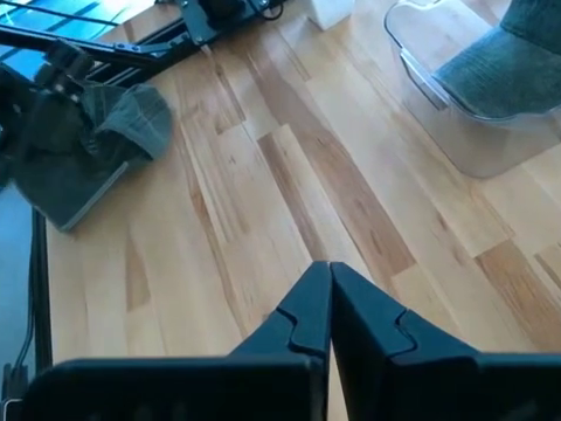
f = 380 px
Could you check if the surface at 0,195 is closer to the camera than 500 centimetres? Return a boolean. true
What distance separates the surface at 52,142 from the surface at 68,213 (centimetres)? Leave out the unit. 9.7
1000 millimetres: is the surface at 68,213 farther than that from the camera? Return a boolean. false
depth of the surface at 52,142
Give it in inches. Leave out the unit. 18.1
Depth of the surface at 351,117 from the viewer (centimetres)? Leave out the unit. 45.0
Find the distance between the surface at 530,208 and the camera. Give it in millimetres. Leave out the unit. 340
